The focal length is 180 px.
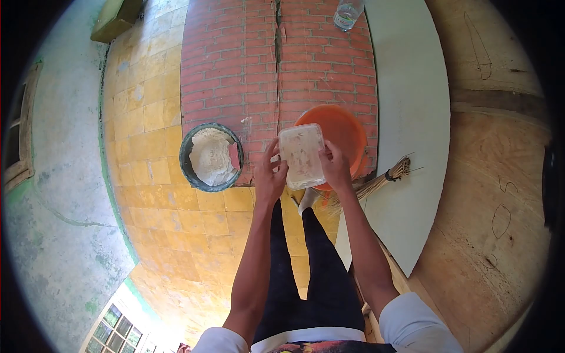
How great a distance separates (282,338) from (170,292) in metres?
1.906

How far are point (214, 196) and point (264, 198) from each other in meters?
0.866

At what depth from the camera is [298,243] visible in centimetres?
129.0

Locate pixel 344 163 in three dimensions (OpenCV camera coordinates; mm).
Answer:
(159, -55, 433)

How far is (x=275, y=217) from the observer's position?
2.898 ft

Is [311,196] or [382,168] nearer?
[382,168]

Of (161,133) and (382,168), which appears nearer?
(382,168)

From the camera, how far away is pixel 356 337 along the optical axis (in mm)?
332

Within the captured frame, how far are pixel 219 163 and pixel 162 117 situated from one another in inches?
29.60

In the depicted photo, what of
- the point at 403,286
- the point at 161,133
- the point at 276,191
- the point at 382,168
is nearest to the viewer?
the point at 276,191

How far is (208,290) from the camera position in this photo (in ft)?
4.930

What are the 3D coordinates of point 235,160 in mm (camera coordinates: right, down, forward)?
(-161, -89, 620)

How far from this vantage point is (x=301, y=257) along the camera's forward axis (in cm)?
133.2

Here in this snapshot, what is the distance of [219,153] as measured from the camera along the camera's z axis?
65.2cm

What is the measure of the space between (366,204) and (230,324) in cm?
77.3

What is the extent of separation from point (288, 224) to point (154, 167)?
3.526ft

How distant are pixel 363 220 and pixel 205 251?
1329 mm

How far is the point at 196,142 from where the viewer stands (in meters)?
0.639

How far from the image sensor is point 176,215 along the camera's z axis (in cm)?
120.7

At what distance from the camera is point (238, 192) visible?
1.191m

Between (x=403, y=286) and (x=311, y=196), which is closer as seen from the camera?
(x=403, y=286)

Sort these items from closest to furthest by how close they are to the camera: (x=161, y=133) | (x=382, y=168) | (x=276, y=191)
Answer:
(x=276, y=191), (x=382, y=168), (x=161, y=133)

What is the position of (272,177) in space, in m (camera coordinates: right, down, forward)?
(-0.019, -0.019, 0.417)
